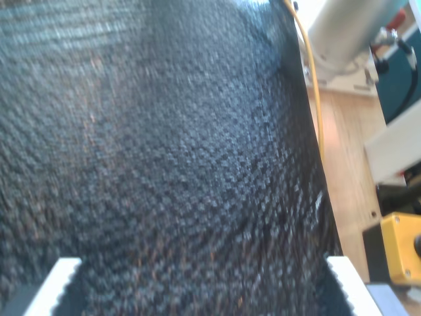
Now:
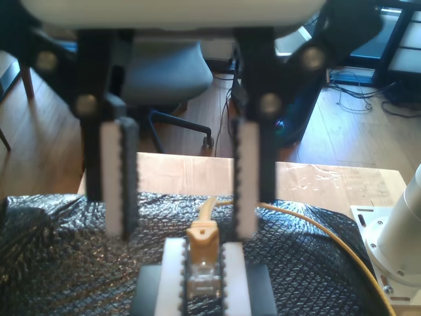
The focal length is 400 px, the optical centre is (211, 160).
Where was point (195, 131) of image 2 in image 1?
out of view
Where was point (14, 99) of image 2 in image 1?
out of view
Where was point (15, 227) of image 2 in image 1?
out of view
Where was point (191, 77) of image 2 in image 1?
out of view
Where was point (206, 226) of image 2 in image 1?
moved
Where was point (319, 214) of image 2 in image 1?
out of view
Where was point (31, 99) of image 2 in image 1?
out of view
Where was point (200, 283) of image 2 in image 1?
moved
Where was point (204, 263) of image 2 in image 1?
out of view
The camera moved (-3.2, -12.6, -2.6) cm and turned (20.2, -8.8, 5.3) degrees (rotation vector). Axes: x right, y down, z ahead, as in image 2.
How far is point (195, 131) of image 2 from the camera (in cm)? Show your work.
In image 1: out of view, so can't triangulate
Estimated depth ≈ 197.1 cm
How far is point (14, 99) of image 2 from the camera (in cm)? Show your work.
In image 1: out of view, so can't triangulate
Estimated depth ≈ 198.4 cm
